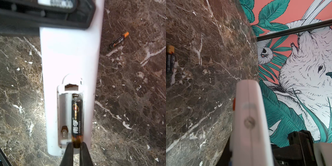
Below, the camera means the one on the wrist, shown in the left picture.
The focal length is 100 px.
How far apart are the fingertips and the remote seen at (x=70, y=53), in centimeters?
The remote seen at (x=70, y=53) lies roughly 8.0 cm from the fingertips.
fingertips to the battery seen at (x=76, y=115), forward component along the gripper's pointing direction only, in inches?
The forward offset of the battery seen at (x=76, y=115) from the gripper's fingertips along the gripper's pointing direction is 0.4 in.
